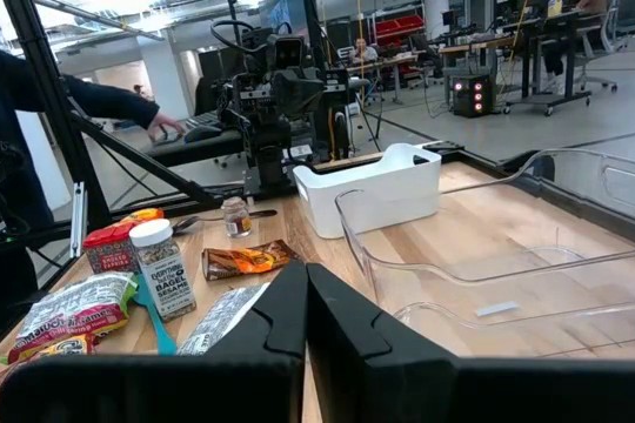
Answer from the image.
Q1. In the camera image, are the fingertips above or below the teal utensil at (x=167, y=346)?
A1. above

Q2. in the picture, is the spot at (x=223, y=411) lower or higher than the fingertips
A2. lower

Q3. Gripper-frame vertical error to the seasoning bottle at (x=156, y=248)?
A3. 12.2cm down

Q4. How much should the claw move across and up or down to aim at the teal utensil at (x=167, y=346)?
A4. 11.7cm to the left / 20.9cm down

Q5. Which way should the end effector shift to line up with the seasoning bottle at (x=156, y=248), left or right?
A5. left

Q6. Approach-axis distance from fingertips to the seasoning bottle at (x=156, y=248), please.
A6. around 27.3cm

